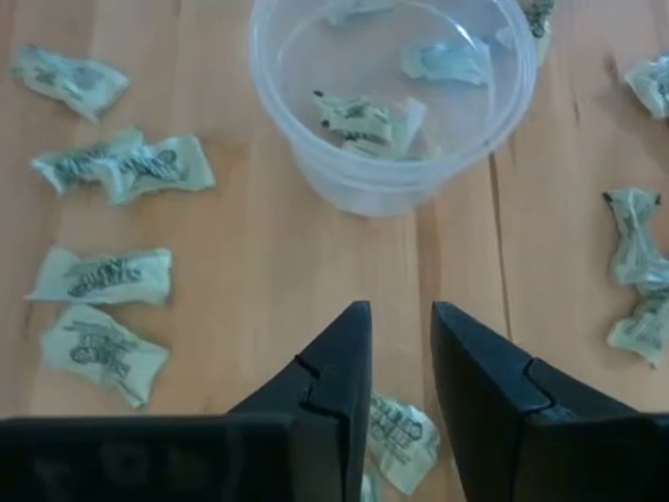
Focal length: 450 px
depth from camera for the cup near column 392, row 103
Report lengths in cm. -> 25.3 cm
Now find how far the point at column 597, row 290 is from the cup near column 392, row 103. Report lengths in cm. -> 14.9 cm
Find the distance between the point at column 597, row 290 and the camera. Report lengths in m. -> 0.228 m
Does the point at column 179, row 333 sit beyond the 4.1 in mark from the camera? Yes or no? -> yes
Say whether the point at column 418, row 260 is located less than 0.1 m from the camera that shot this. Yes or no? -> no
